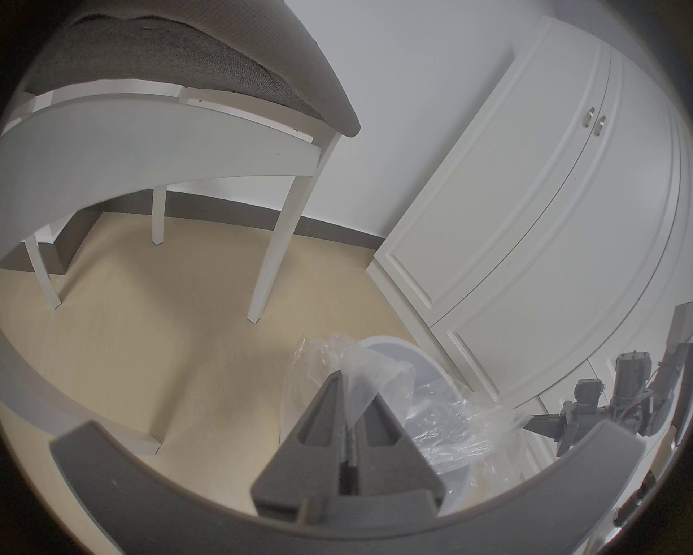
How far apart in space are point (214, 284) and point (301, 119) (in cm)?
41.9

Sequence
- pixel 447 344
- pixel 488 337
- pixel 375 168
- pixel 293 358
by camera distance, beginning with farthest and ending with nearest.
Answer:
1. pixel 375 168
2. pixel 447 344
3. pixel 488 337
4. pixel 293 358

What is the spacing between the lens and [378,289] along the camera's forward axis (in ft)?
2.725

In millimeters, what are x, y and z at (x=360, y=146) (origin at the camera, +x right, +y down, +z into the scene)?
(54, -503, 620)

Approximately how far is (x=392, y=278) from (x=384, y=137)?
0.575 metres

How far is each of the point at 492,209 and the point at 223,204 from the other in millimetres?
885

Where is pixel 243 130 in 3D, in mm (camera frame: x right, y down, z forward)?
(-64, -92, 88)

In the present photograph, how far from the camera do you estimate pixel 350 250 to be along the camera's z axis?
0.966m

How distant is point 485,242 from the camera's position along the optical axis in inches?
19.66

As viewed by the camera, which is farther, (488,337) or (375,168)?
(375,168)

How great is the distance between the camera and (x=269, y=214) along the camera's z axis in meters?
0.661

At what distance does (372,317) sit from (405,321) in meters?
0.161

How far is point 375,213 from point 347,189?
0.231 m

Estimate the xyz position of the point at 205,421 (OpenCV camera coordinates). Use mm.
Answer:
(-234, 237, 216)

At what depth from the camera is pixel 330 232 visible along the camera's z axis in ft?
2.888

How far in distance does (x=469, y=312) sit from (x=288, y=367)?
0.552m

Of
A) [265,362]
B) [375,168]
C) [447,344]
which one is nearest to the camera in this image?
[265,362]

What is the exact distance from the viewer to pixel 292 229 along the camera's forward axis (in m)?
0.293

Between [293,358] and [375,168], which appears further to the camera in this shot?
[375,168]

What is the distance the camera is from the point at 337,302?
0.622 metres

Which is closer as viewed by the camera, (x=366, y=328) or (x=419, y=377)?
(x=419, y=377)

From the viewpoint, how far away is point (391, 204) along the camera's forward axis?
36.58 inches

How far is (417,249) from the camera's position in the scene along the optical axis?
68.4 cm
